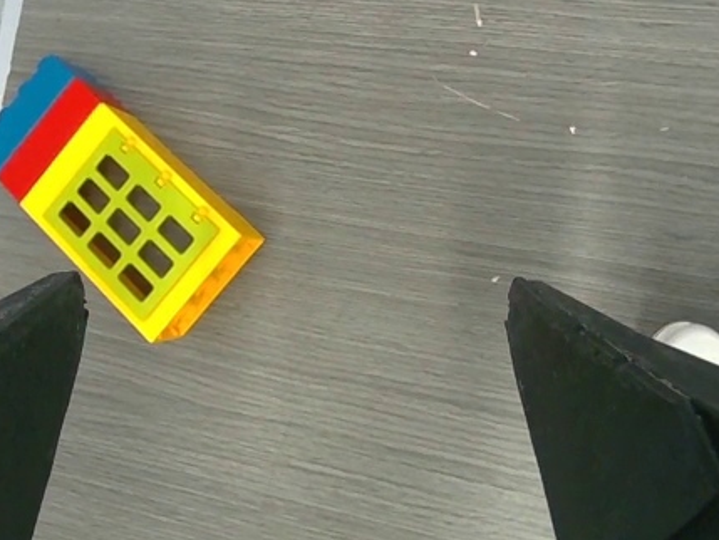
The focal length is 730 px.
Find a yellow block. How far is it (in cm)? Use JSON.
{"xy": [156, 238], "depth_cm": 32.2}
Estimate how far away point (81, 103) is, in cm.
34.2
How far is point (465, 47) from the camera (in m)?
0.33
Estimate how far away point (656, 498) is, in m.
0.09
